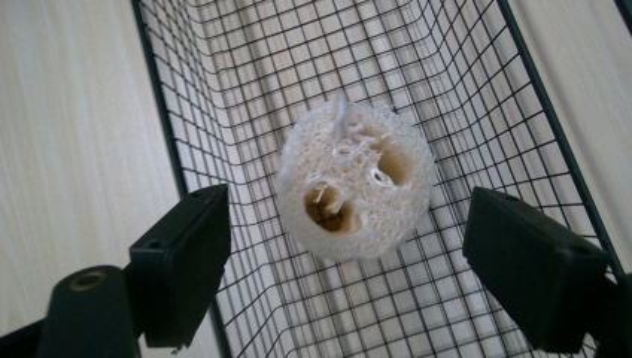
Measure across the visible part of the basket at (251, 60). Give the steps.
Physical size ≈ 15.7 cm
Edge pixels: (176, 179), (582, 179)
Size in pixels = 582 - 176 = 406 px
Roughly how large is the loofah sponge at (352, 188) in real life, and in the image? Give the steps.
Physical size ≈ 5.8 cm
Edge pixels: (339, 259), (369, 106)
Size in pixels = √((369 - 339)² + (259 - 106)²) = 156 px
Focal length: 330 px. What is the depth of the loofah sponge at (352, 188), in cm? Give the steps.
Depth = focal length · physical size / size in pixels = 330 · 5.8 / 156 = 12.3 cm
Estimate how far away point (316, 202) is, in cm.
12.5
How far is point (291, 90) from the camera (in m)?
0.214
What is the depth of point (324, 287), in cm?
19.8
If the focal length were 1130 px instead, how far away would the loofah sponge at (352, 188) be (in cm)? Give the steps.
Depth = focal length · physical size / size in pixels = 1130 · 5.8 / 156 = 42.0 cm
